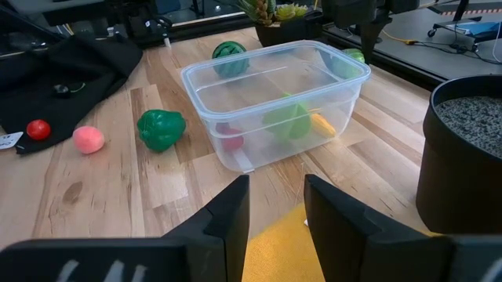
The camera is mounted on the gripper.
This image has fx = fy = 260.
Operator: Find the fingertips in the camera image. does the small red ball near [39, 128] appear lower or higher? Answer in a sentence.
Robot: In the camera image, the small red ball near [39, 128] appears higher than the fingertips.
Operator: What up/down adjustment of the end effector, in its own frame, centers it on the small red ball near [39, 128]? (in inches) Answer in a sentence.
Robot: Go 1.7 inches down.
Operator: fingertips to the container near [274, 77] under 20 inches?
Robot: yes
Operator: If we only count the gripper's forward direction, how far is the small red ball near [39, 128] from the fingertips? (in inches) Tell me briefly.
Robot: 8.6 inches in the pointing direction.
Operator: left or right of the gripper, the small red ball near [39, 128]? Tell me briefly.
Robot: Looks like left.
